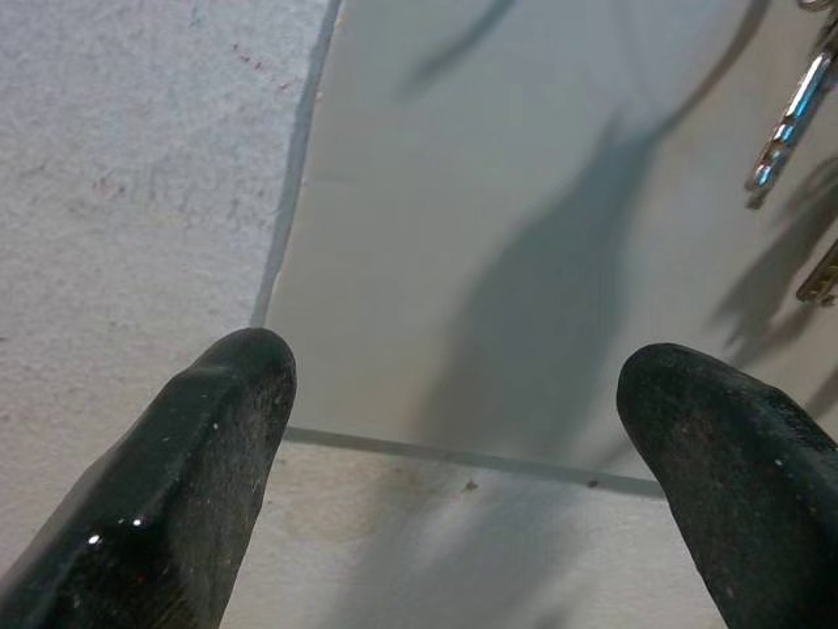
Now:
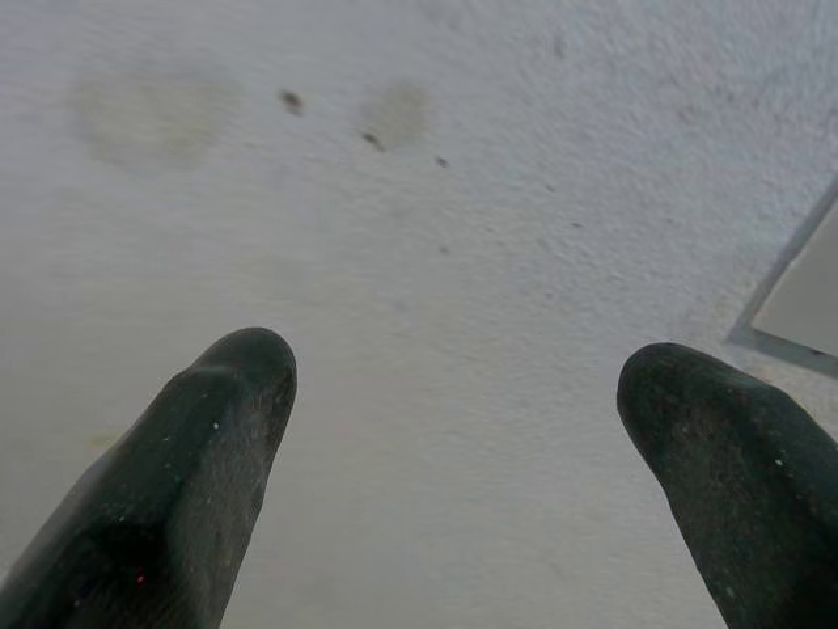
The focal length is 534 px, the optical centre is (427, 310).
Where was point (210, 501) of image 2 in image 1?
on the gripper
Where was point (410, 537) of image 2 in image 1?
out of view
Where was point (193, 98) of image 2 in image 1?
out of view
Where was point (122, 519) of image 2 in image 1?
on the gripper
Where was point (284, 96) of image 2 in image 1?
out of view
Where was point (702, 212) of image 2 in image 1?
[145, 312]
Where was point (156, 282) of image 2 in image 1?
out of view
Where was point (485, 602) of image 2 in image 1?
out of view
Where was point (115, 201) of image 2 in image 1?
out of view
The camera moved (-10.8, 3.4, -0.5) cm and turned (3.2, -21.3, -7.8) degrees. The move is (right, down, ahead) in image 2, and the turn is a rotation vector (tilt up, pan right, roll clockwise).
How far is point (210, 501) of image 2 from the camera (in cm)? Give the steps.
Same point in image 1: it moves with the camera, so can't triangulate
Depth by eye ~ 6.5 cm
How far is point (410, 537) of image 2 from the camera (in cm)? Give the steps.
Same point in image 1: out of view, so can't triangulate
Depth by eye ~ 26.0 cm
